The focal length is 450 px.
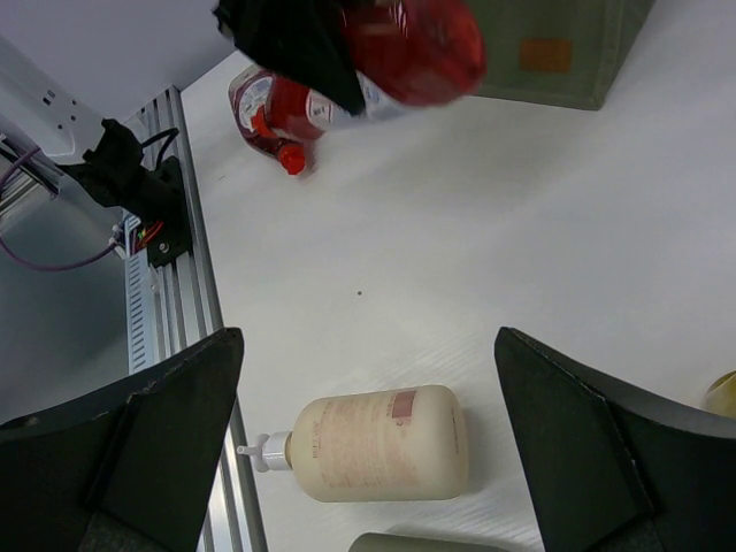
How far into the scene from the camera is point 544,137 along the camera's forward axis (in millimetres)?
432

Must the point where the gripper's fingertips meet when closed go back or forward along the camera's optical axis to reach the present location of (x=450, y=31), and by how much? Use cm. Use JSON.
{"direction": "forward", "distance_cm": 10.4}

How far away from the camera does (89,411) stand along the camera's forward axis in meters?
0.081

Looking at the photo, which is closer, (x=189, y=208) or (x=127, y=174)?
(x=127, y=174)

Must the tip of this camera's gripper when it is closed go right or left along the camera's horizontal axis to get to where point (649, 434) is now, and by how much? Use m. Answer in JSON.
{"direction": "right", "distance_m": 0.044}

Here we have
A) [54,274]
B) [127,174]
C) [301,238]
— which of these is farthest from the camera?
[54,274]

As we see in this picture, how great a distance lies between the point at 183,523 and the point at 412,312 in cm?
32.1

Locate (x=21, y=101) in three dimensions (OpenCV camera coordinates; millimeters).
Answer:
(-355, -181, 451)

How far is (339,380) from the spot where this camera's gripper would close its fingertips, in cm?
27.8

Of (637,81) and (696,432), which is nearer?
(696,432)

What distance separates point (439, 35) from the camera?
9.84 inches

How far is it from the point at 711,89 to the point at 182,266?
1.944ft

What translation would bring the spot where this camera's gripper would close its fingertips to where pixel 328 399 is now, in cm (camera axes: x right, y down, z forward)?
(-3.2, 7.1, 19.4)

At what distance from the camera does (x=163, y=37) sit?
758mm

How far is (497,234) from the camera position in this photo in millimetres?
410

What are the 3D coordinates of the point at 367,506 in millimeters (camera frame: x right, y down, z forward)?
(-4, 180, 357)

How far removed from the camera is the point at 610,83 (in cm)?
41.3

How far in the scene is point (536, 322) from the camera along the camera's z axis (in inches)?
14.20

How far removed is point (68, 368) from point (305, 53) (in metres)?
0.559

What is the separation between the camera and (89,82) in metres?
0.772

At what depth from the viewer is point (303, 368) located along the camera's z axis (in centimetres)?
43.8

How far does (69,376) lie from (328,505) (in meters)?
0.431

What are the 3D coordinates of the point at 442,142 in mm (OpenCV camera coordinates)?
(75, -150, 486)

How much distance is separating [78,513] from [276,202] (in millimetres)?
514

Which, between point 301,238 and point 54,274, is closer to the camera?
point 301,238

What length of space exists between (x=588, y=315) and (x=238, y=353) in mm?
289

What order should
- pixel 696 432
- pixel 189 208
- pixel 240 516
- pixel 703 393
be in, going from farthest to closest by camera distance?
pixel 189 208 → pixel 240 516 → pixel 703 393 → pixel 696 432
